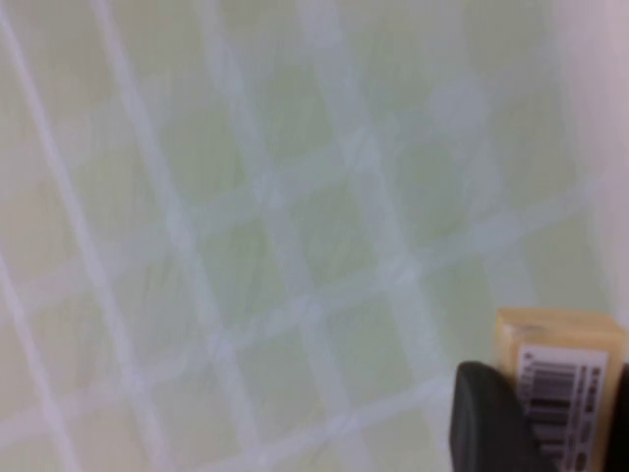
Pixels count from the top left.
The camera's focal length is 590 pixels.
**Question:** For this image, determine the depth of the eraser at pixel (555,378). [centimeters] Use a full sentence.
**Answer:** The eraser at pixel (555,378) is at a depth of 10.9 cm.

**Question:** For this image, determine the depth of the surface at (407,151). [centimeters] Use a full sentence.
**Answer:** The surface at (407,151) is at a depth of 27.5 cm.

**Question:** For this image, determine the depth of the surface at (353,67). [centimeters] Use a full sentence.
**Answer:** The surface at (353,67) is at a depth of 27.8 cm.

**Question:** For this image, determine the depth of the surface at (406,387). [centimeters] Use a full sentence.
**Answer:** The surface at (406,387) is at a depth of 27.7 cm.

